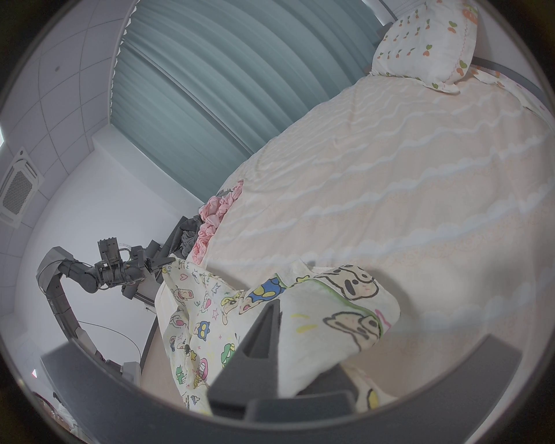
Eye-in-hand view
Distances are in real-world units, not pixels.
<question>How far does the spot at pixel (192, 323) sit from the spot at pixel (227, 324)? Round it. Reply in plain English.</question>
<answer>Looks like 14 centimetres.</answer>
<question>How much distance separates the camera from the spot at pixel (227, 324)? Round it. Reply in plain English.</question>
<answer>22 centimetres or so.</answer>
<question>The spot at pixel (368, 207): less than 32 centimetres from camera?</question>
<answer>Yes</answer>
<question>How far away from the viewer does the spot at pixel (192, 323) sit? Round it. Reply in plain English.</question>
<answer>Estimated at 28 centimetres.</answer>
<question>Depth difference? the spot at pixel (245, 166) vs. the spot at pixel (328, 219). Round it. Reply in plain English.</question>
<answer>Around 96 centimetres, I think.</answer>
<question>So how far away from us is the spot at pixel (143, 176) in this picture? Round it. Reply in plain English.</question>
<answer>About 193 centimetres.</answer>
